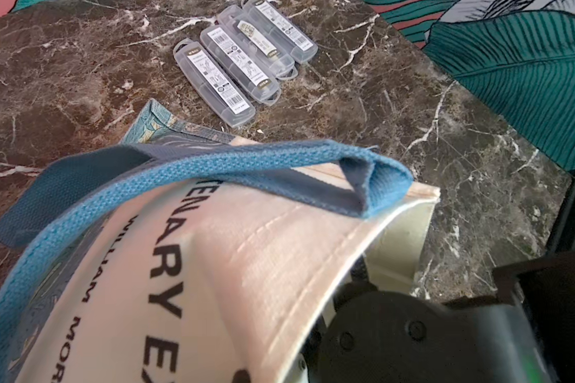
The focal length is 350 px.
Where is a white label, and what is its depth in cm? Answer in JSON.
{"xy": [269, 11], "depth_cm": 53.3}
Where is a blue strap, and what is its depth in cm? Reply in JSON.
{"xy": [251, 165], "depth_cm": 11.8}
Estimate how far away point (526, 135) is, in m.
0.608
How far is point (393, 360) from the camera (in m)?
0.110
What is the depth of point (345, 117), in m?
0.504
